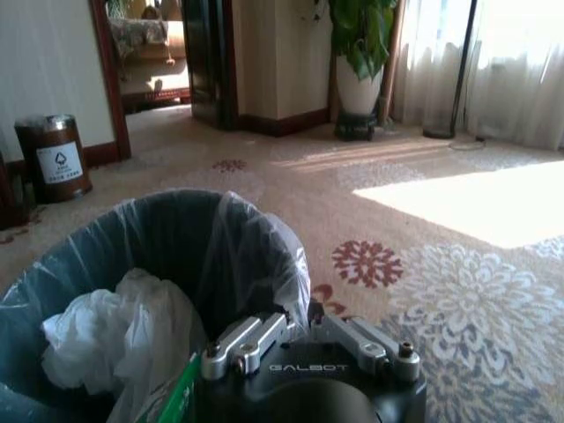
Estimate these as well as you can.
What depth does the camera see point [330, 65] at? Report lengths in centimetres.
240.4 centimetres
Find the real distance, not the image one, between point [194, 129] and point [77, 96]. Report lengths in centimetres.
93.8 centimetres
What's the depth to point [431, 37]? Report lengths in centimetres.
211.2 centimetres
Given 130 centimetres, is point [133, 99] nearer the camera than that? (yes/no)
No
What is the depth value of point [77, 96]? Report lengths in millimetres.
1577 millimetres
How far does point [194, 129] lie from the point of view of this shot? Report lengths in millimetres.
2433 millimetres
